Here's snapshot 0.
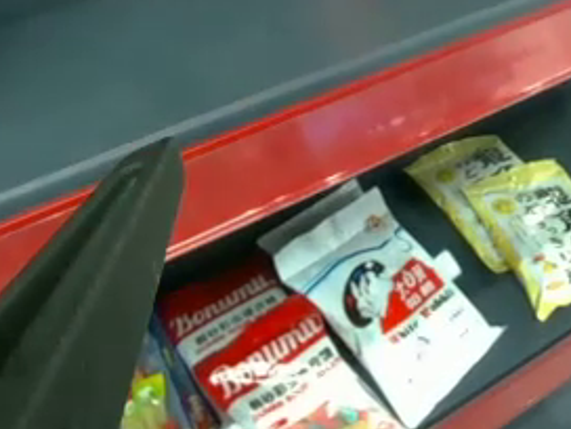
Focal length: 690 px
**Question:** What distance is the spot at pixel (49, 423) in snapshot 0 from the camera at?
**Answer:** 8.3 cm

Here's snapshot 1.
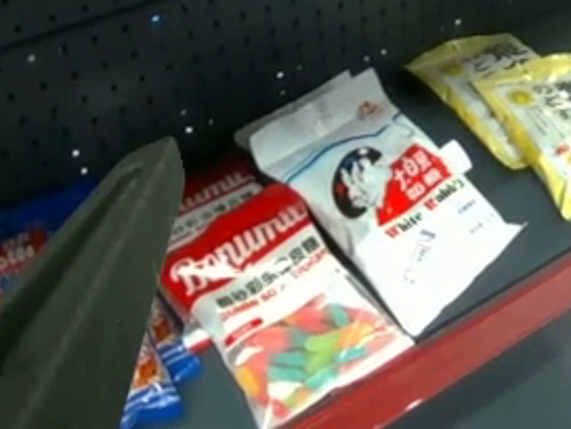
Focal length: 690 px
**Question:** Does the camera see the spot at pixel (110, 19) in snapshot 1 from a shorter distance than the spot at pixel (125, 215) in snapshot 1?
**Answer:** no

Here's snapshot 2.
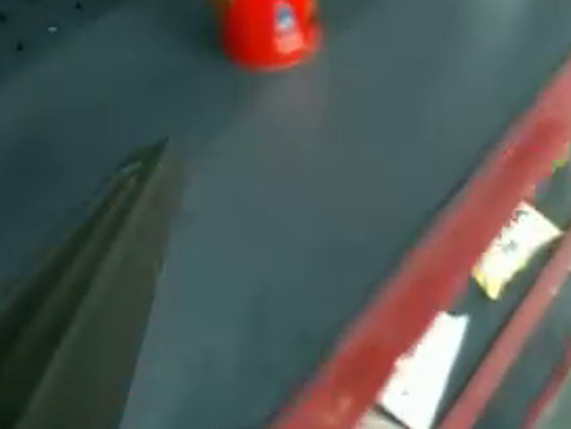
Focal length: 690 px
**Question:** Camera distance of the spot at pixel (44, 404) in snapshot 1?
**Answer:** 8.2 cm

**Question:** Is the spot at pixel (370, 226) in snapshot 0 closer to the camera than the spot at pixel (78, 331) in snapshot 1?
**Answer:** no

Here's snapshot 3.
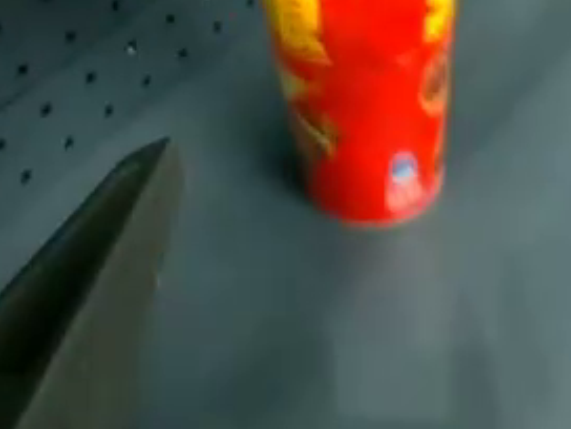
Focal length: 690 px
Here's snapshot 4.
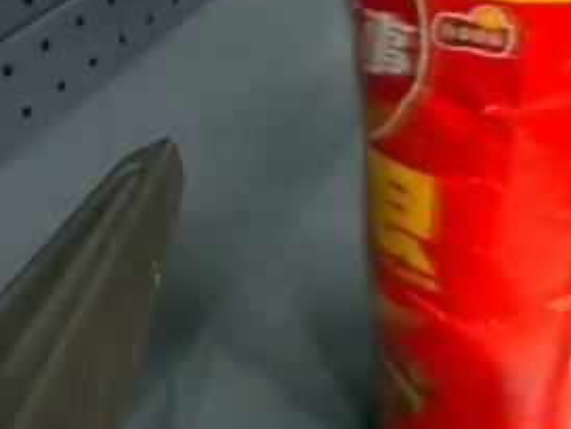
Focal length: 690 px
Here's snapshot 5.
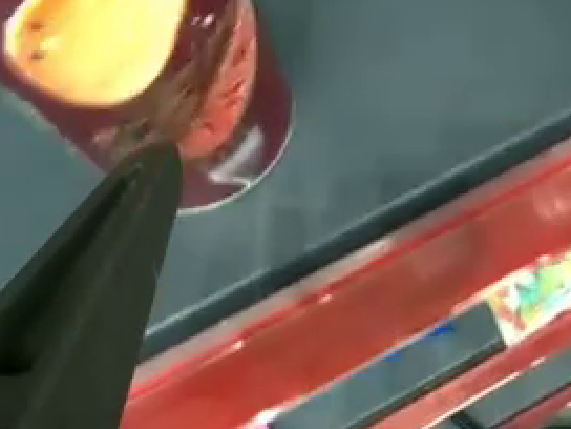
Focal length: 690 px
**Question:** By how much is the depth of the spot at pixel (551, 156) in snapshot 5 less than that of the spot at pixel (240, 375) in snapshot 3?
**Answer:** 8.8 cm

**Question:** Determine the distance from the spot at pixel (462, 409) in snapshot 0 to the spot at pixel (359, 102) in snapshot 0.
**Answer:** 42.4 cm

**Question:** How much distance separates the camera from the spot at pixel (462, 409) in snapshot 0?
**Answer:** 63.3 cm

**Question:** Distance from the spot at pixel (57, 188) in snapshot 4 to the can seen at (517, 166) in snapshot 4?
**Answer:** 27.1 cm

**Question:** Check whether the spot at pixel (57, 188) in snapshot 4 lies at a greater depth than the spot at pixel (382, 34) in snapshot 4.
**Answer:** yes

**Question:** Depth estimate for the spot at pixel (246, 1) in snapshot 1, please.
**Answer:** 60.9 cm

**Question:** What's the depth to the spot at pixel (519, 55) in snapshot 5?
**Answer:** 20.9 cm

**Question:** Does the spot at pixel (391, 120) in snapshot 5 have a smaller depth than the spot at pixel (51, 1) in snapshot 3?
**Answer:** yes

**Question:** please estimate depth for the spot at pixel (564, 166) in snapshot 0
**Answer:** 81.0 cm

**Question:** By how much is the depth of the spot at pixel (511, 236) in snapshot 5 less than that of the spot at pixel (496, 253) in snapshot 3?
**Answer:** 8.4 cm

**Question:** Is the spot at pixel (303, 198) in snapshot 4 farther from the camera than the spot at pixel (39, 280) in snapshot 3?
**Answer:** yes

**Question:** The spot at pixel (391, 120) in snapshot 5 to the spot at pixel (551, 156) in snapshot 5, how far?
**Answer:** 5.1 cm

